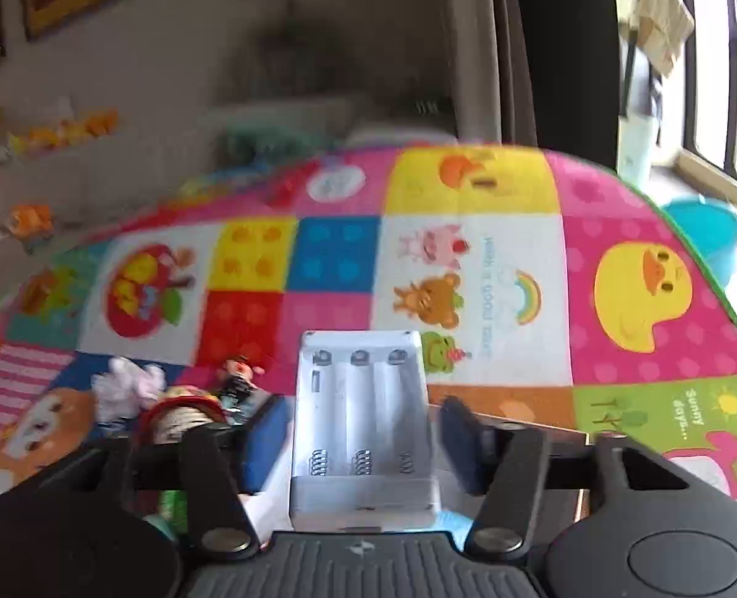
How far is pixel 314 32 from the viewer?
3.764ft

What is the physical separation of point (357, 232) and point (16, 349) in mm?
554

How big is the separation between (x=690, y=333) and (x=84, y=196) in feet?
5.51

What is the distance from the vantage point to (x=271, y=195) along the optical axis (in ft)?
1.90

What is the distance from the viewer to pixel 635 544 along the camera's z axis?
0.165ft

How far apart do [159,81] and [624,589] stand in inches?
66.49

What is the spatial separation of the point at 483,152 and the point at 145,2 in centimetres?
139.4

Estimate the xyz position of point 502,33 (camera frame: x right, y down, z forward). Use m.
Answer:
(0.238, -0.467, 0.690)

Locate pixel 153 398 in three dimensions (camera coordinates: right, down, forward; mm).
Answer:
(-211, 99, 412)

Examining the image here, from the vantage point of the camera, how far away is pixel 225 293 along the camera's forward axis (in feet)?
1.69

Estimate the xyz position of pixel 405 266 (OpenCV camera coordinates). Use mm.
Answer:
(39, -34, 483)

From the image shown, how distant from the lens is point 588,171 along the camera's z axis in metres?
0.51

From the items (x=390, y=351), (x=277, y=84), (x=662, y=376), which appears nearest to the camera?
(x=390, y=351)

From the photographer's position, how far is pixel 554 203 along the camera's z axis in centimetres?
47.7

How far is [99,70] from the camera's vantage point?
53.61 inches

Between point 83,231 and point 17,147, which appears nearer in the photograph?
point 83,231

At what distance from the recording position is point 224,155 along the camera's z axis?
1180mm

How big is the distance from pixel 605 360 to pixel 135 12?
5.641 ft

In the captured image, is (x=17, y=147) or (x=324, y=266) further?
(x=17, y=147)

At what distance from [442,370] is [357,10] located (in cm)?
113.6

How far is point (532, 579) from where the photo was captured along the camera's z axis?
49mm

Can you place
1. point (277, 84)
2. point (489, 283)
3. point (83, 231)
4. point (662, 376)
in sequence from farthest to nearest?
point (83, 231)
point (277, 84)
point (489, 283)
point (662, 376)

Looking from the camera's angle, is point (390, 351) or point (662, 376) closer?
point (390, 351)
